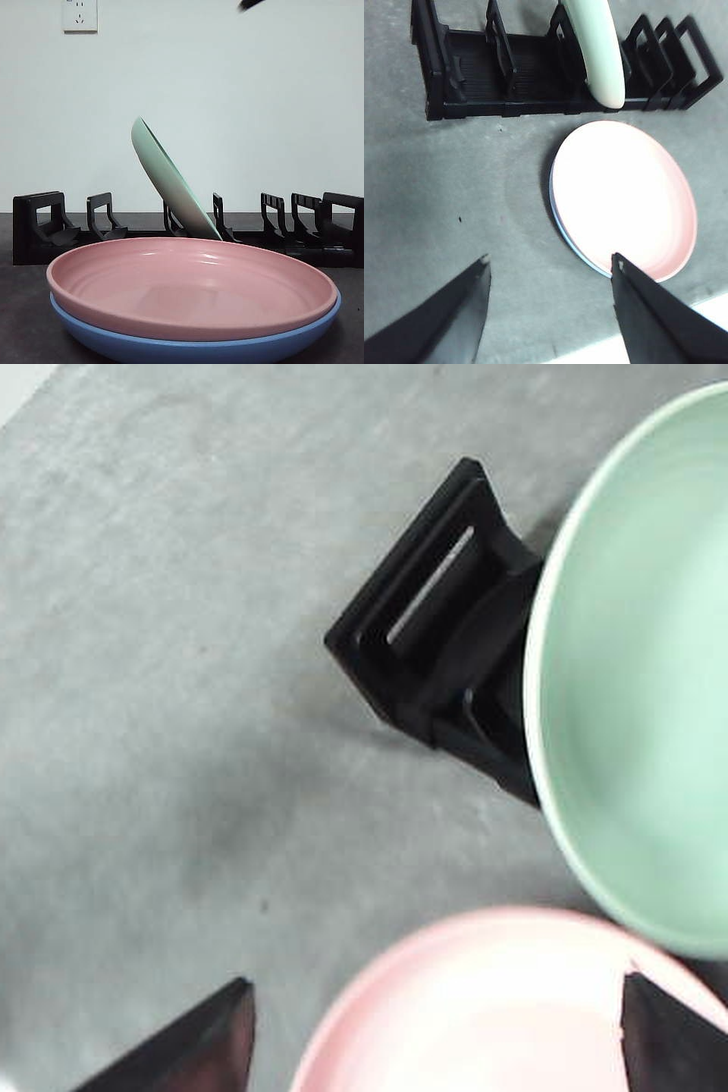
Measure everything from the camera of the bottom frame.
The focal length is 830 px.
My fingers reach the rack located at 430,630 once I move zero centimetres to the left, zero centimetres up and thirty-two centimetres forward.
